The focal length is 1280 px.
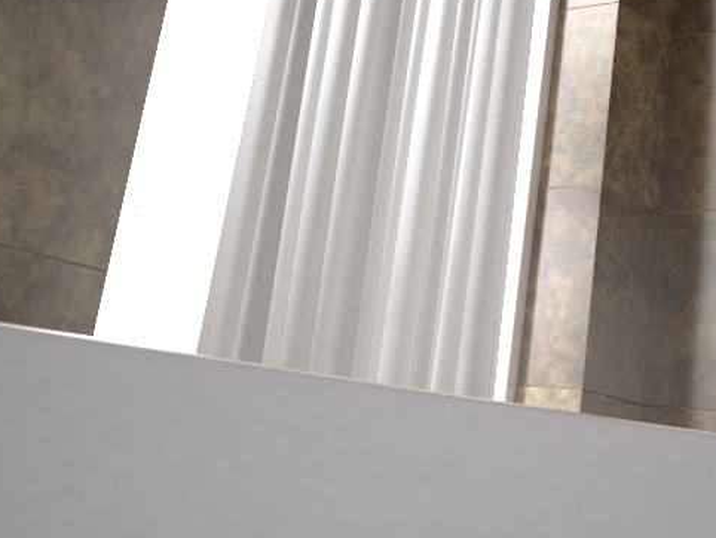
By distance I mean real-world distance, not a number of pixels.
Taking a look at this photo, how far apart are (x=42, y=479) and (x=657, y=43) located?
2211 millimetres

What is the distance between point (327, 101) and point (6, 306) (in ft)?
1.63

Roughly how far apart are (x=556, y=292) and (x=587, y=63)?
0.43m

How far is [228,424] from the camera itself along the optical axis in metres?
0.45

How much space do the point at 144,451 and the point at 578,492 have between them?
152 millimetres

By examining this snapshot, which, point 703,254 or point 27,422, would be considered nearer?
point 27,422

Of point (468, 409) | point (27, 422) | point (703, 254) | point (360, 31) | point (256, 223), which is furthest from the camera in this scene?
point (703, 254)

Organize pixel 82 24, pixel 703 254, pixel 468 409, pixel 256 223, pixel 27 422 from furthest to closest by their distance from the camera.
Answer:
pixel 703 254, pixel 256 223, pixel 82 24, pixel 468 409, pixel 27 422

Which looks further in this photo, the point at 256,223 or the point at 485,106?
the point at 485,106

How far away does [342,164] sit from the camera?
1739 mm

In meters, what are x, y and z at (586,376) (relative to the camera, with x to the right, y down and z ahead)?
(0.39, 0.18, 2.26)

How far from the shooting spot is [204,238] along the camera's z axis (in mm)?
2778

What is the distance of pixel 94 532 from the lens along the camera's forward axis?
0.41 metres

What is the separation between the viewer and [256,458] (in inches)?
17.4

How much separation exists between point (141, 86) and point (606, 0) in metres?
1.13

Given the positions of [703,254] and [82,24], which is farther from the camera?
[703,254]

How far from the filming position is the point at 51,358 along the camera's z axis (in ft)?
1.44

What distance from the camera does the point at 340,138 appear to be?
1.72m

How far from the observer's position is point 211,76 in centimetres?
287

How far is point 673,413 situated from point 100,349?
202cm

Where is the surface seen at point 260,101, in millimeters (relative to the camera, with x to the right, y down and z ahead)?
(-123, -211, 1628)

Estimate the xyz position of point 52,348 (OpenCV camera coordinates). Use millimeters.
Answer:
(-98, 24, 441)

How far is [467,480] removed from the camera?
0.46 metres
